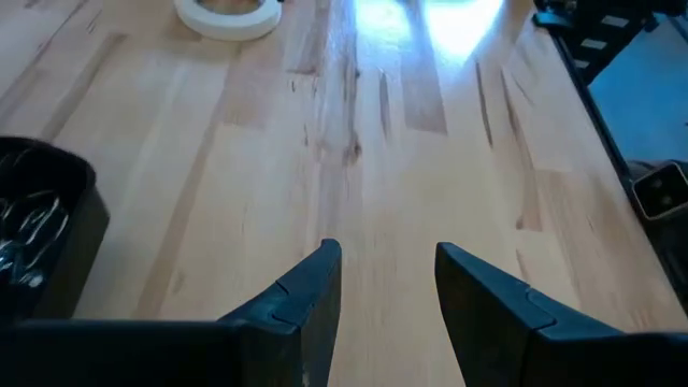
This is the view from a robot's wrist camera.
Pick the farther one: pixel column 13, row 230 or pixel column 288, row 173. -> pixel column 288, row 173
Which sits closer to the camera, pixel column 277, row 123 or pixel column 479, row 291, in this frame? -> pixel column 479, row 291
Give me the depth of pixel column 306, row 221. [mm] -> 278 millimeters
